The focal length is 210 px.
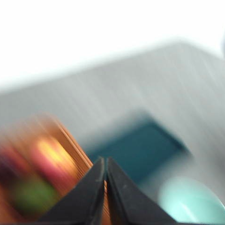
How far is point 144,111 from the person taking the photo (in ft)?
2.144

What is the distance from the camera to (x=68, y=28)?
2.300 ft

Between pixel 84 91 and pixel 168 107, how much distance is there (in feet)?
0.897

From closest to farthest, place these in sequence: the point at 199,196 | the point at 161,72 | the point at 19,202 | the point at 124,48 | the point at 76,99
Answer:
the point at 19,202
the point at 199,196
the point at 76,99
the point at 161,72
the point at 124,48

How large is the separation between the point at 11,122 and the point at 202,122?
54.3 cm

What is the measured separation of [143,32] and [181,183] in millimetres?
674

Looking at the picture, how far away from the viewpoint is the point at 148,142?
55.8 cm

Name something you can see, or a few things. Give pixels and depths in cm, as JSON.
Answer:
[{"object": "bowl", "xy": [195, 204], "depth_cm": 43.2}, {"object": "wicker basket", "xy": [22, 173], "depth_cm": 43.5}, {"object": "dark tray", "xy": [140, 147], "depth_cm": 54.1}]

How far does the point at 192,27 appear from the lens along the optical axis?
3.596 feet

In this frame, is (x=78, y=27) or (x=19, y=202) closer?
(x=19, y=202)

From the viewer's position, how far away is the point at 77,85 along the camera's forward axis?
715mm

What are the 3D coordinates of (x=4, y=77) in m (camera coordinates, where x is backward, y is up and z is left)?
(-0.658, 0.111, 0.337)

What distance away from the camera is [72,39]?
735 mm

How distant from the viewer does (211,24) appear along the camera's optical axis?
111.2 cm

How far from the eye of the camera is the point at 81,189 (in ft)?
0.284

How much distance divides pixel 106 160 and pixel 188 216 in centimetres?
20.4

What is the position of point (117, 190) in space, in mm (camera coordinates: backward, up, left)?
(-86, -31, -2)

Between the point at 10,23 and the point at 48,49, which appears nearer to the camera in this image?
the point at 10,23
